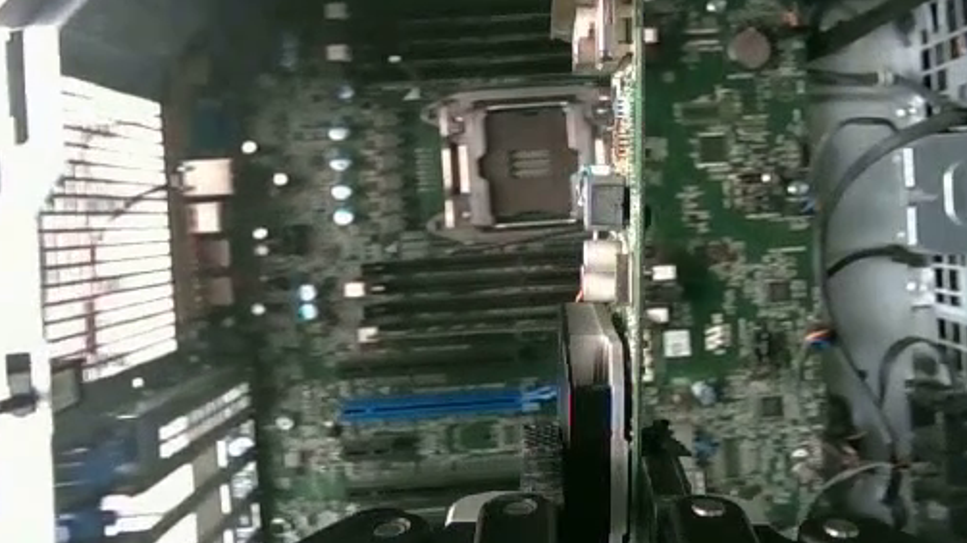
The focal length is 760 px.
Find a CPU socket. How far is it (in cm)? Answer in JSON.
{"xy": [515, 151], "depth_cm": 37.7}
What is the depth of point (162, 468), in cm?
28.2
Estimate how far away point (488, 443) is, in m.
0.380
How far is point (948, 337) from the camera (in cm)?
38.2
